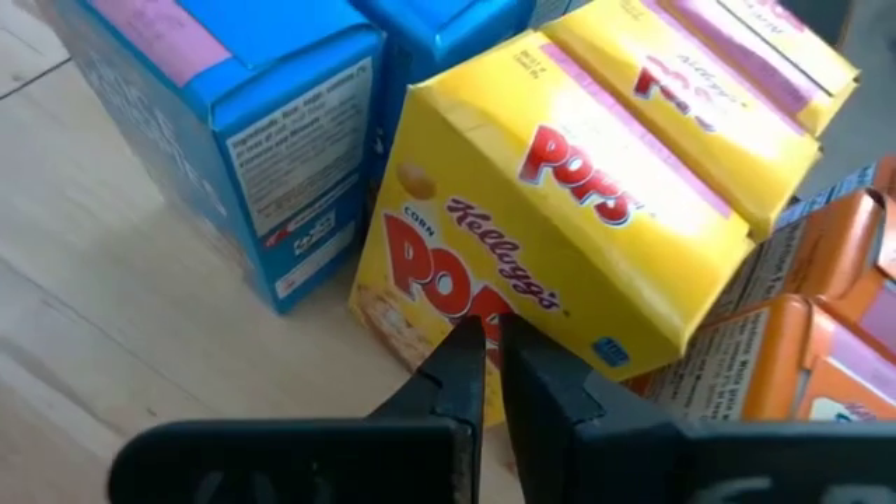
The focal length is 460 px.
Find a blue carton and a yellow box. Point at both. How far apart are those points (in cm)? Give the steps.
Blue carton: at (231, 81), depth ≈ 8.1 cm
Yellow box: at (549, 221), depth ≈ 8.3 cm
Offset across the image ≈ 6.2 cm
Depth offset = 8.3 − 8.1 = 0.2 cm
Straight-line distance = √(offset across the image² + depth offset²) = √(6.2² + 0.2²) = 6.2 cm
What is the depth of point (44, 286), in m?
0.172
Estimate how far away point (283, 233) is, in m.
0.129
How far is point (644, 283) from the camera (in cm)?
8.1
